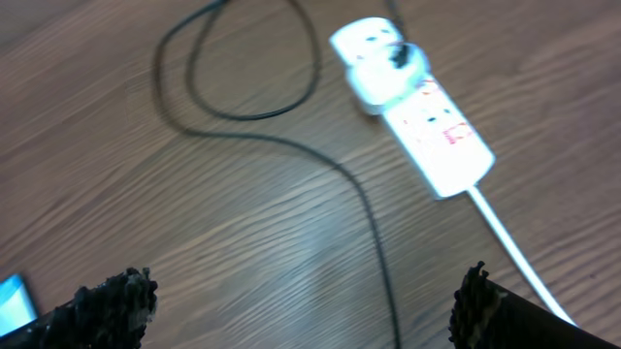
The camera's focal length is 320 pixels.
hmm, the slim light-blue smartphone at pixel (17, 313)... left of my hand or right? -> left
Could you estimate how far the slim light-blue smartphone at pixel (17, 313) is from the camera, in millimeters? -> 330
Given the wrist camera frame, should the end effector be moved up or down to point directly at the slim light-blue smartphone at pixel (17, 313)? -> down
